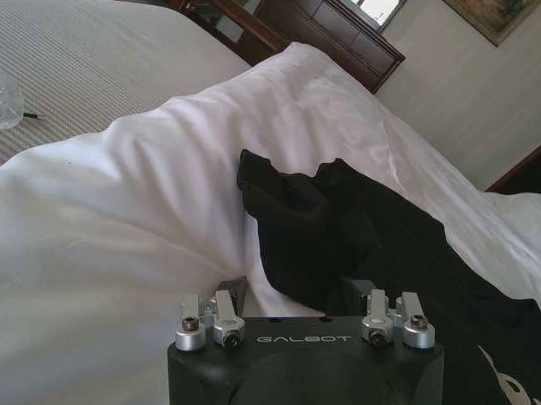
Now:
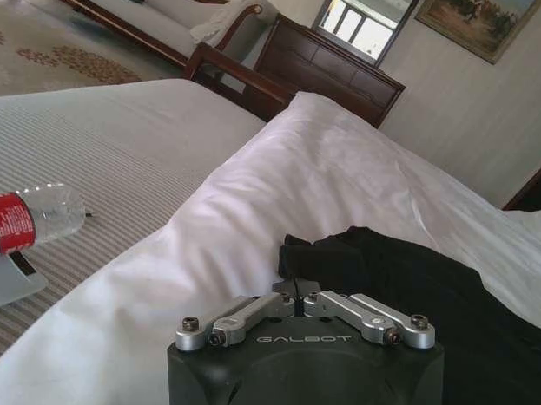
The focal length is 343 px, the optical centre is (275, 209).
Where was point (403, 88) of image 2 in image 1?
[403, 58]
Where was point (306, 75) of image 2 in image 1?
[306, 30]
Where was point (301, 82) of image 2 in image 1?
[299, 38]
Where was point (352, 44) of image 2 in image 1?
[360, 6]
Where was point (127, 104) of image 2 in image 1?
[100, 18]
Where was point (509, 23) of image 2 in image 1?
[520, 4]
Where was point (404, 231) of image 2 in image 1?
[375, 176]
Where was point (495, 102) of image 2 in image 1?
[491, 86]
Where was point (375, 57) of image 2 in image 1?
[380, 23]
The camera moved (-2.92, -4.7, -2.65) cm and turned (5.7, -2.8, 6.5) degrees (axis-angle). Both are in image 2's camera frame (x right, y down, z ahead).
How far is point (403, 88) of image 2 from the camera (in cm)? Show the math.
Same point in image 1: (403, 58)
Lens distortion: small
With the camera's turn undone = (403, 58) rotated by (-5.7, 2.8, -6.5) degrees = (401, 81)
Disparity in y = 81 - 88 = -7 px, too small to triangulate
Depth ~ 269.8 cm
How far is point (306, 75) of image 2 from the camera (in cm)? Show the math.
Same point in image 1: (306, 30)
Lens distortion: small
With the camera's turn undone = (306, 30) rotated by (-5.7, 2.8, -6.5) degrees = (303, 68)
Disparity in y = 68 - 75 = -7 px, too small to triangulate
Depth ~ 277.8 cm
